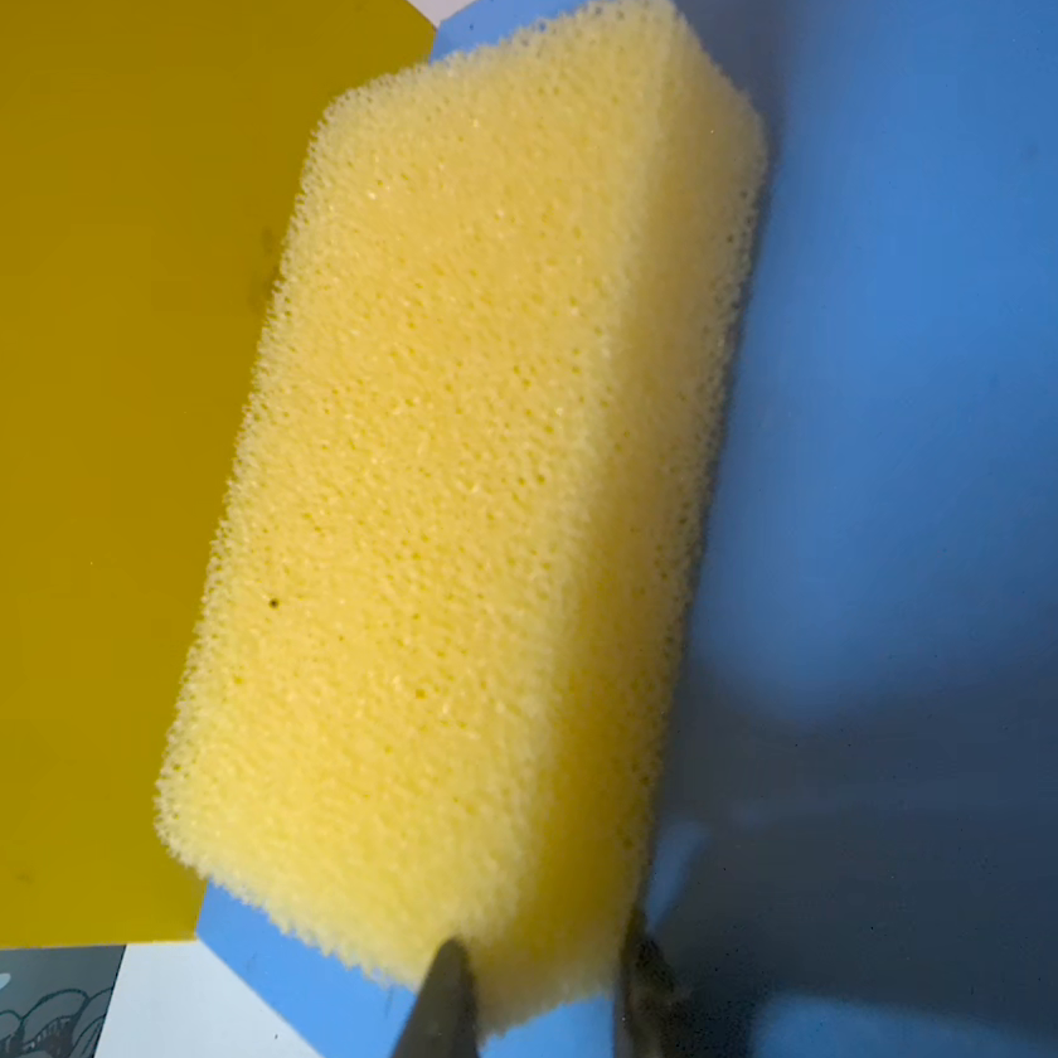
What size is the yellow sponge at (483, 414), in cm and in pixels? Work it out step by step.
Physical size ≈ 11.1 cm
Edge pixels: (372, 972), (563, 18)
Apparent size = √((563 - 372)² + (972 - 18)²) = 973 px
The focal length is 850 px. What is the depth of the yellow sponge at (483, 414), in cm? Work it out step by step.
Depth = focal length × physical size / apparent size = 850 × 11.1 / 973 = 9.7 cm
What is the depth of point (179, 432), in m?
0.167
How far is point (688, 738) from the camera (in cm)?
10.0
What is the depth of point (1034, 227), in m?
0.092
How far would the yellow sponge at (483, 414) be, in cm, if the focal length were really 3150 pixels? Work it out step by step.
Depth = focal length × physical size / apparent size = 3150 × 11.1 / 973 = 35.9 cm
